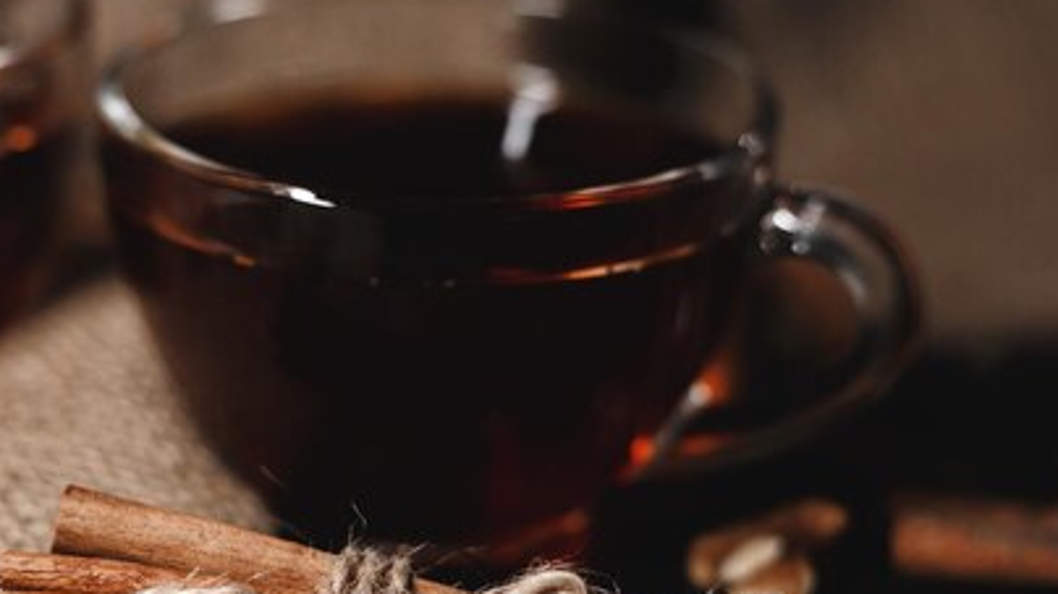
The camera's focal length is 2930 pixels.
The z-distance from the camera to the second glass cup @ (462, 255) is 14.6 inches.
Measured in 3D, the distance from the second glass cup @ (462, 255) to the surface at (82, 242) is 6.6 inches.
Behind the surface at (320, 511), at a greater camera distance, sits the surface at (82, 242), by 4.9 inches.
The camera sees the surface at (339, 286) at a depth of 14.8 inches.
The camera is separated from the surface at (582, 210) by 14.7 inches.
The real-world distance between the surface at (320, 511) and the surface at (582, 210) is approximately 2.4 inches.
